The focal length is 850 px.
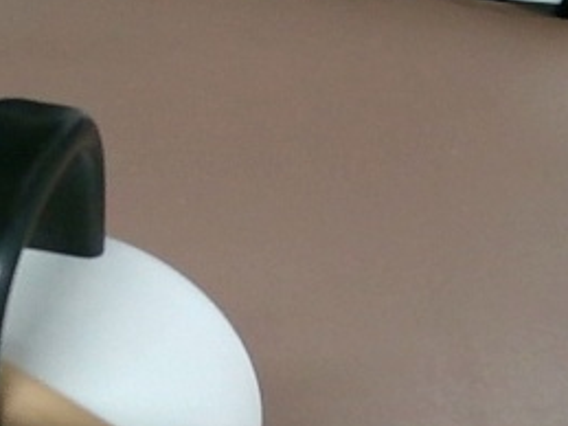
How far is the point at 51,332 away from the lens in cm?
13.4

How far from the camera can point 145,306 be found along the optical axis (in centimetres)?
14.8

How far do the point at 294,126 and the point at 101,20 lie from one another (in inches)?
5.11

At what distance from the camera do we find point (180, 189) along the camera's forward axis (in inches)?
18.99

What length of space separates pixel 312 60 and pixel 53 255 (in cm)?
40.5

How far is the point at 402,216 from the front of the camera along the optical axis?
517 millimetres

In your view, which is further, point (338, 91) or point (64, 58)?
point (338, 91)

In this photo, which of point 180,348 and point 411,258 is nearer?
point 180,348

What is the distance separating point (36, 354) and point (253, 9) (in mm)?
432

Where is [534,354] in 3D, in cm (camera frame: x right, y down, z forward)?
(15.1, 8.6, 51.2)

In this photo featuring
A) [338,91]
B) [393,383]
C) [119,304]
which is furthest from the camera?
[338,91]

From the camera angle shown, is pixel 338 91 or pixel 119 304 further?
pixel 338 91

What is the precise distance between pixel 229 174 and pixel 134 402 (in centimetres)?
36.5

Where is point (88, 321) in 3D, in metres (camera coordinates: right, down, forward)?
(-0.032, 0.018, 0.139)

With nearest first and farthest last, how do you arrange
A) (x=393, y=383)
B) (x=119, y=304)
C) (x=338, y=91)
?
1. (x=119, y=304)
2. (x=393, y=383)
3. (x=338, y=91)

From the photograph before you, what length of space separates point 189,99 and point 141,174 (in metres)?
0.056

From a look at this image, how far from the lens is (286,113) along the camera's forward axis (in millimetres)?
517

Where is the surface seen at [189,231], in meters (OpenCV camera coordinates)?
(-0.053, 0.010, 0.476)

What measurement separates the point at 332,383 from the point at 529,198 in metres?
0.183

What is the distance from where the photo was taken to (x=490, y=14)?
585mm

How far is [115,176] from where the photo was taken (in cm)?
47.5

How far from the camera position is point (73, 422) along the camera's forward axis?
0.103m

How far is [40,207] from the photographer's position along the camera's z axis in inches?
4.22
